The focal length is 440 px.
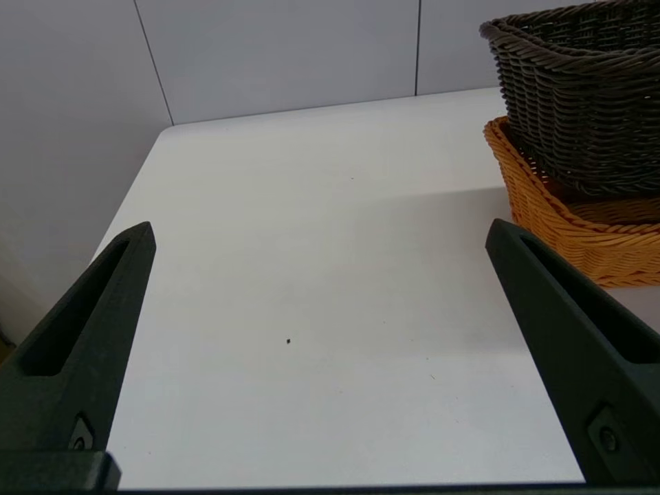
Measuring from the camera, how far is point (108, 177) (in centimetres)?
77.9

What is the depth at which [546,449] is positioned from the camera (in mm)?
287

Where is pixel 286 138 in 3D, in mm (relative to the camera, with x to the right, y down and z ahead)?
(-65, -158, 643)

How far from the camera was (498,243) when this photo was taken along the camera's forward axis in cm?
12.2

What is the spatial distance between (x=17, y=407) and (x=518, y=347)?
1.137ft

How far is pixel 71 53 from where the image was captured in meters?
0.637

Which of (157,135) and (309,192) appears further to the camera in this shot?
(157,135)

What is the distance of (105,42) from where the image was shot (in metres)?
0.631

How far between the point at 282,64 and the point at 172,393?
0.520m

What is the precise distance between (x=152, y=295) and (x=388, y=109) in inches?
17.98

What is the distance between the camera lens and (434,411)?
311 millimetres

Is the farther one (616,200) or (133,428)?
(616,200)

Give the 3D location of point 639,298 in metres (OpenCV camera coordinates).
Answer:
(0.249, 0.041, 0.377)

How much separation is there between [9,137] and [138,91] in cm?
25.9

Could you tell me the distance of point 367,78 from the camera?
0.694 meters

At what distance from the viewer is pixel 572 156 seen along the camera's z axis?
1.164 feet

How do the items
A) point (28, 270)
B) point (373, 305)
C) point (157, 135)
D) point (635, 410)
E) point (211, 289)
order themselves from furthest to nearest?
point (28, 270) → point (157, 135) → point (211, 289) → point (373, 305) → point (635, 410)

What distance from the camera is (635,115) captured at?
1.054ft

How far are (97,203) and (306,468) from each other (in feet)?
2.364

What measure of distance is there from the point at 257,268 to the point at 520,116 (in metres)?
0.268

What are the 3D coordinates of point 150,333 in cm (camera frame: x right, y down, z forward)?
(-15.9, 7.6, 37.8)

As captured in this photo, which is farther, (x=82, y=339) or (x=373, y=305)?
(x=373, y=305)

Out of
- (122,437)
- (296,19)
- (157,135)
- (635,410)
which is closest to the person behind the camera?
(635,410)
